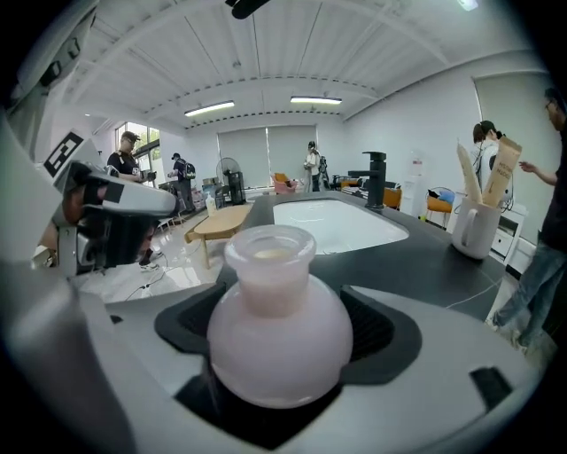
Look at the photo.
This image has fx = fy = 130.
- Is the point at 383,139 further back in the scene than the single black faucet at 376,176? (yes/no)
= yes
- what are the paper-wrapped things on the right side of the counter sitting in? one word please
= mug
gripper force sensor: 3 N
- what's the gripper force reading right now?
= it's 3 N
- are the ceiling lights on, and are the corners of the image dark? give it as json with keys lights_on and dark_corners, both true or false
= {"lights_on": true, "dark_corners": true}
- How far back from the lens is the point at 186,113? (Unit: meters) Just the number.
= 2.11
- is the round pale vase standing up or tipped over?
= it's standing upright.
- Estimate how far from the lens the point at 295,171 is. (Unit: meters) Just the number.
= 4.51
